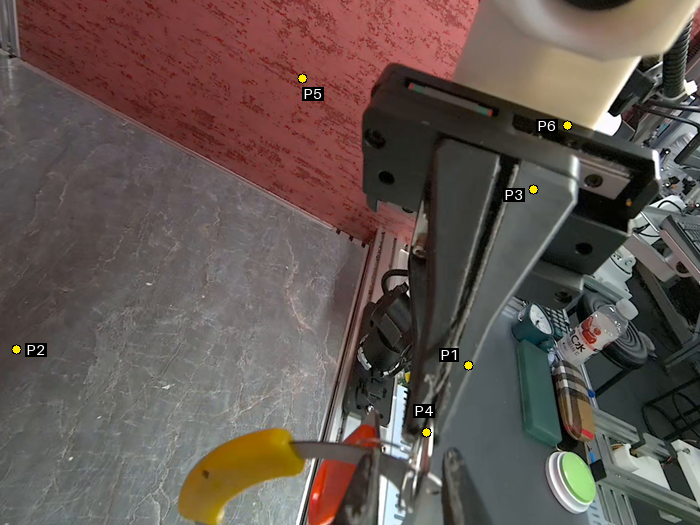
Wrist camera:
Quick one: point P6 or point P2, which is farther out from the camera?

point P2

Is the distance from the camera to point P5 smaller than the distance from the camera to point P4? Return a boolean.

False

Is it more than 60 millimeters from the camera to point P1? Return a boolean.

True

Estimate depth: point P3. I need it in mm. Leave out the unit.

104

